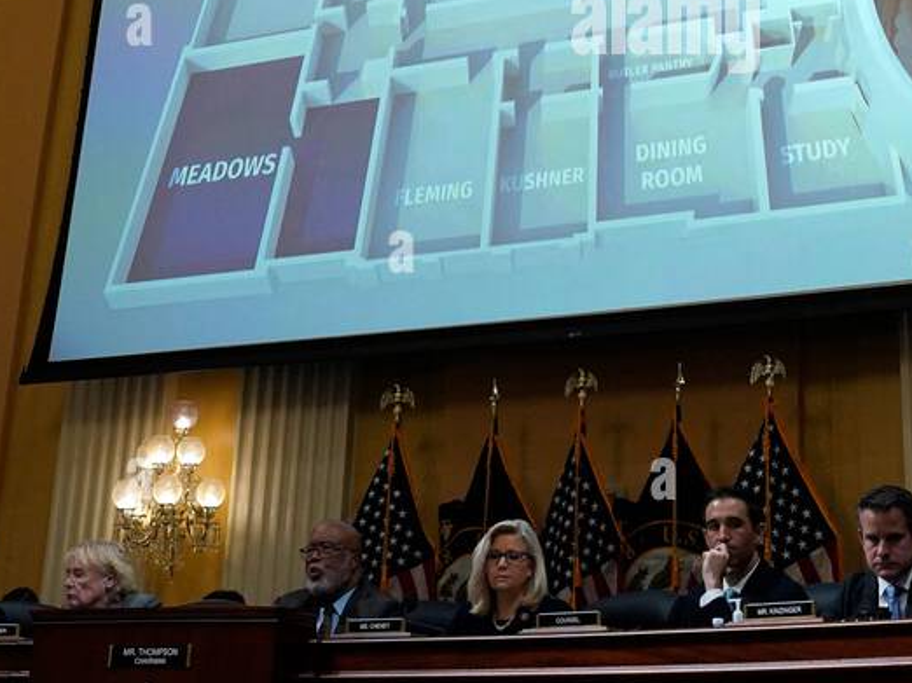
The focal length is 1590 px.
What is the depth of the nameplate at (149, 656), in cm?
376.8
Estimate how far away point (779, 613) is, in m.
3.580
